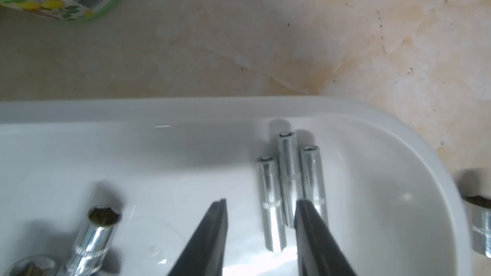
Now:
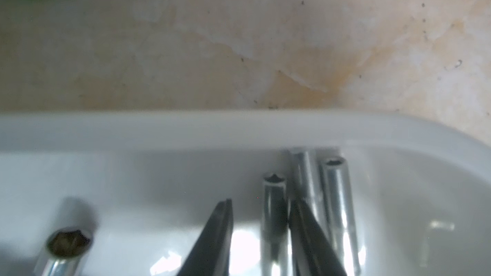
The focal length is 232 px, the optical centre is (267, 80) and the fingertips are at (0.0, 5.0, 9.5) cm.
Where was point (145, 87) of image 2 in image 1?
[165, 91]
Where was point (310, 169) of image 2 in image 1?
[292, 153]
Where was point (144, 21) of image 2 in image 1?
[165, 39]
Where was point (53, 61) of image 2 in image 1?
[91, 71]
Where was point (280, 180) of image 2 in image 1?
[269, 159]
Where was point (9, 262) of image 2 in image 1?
[49, 236]
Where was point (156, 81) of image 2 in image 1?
[174, 85]
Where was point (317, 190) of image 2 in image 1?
[296, 170]
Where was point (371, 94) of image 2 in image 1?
[343, 95]
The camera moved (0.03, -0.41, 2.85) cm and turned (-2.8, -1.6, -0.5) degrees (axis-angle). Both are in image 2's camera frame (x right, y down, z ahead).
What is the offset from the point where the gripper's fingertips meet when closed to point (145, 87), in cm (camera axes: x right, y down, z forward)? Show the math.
In image 1: (165, 91)
Lens distortion: small
Without the rotation = (165, 91) rotated by (2.8, 1.6, 0.5) degrees = (173, 79)
Parallax in x = 173 - 145 = 28 px
Pixels from centre = 173 - 267 = -94 px
Depth = (focal length * move right - pixels from centre * move ahead) / parallax = (232 * 0.03 - (-94) * 2.85) / 28 = (6.96 - (-267.9)) / 28 = 274.86 / 28 = 9.8 cm
Right of the camera = (x - centre x) * depth / focal length = (145 - 267) * 9.8 / 232 = -5.2 cm
Down from the camera = (y - centre y) * depth / focal length = (87 - 80) * 9.8 / 232 = 0.3 cm
Offset = (right, down, depth) - fingertips = (-5.2, 0.3, 9.8) - (0.0, 5.0, 9.5) = (-5.2, -4.7, 0.3) cm
If I closed now, would that point be between the fingertips? no
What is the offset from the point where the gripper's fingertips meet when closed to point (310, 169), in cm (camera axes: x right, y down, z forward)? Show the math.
In image 1: (292, 153)
Lens distortion: small
Without the rotation = (292, 153) rotated by (2.8, 1.6, 0.5) degrees = (298, 141)
Parallax in y = 141 - 169 = -28 px
Pixels from centre = 141 - 80 = 61 px
Depth = (focal length * move down - pixels from centre * move ahead) / parallax = (232 * (-0.41) - 61 * 2.85) / (-28) = (-95.12 - 173.85) / (-28) = -268.97 / (-28) = 9.6 cm
Right of the camera ~ 1.8 cm
Down from the camera ~ 3.4 cm
Offset = (right, down, depth) - fingertips = (1.8, 3.4, 9.6) - (0.0, 5.0, 9.5) = (1.8, -1.6, 0.1) cm
If I closed now, would that point be between the fingertips? maybe
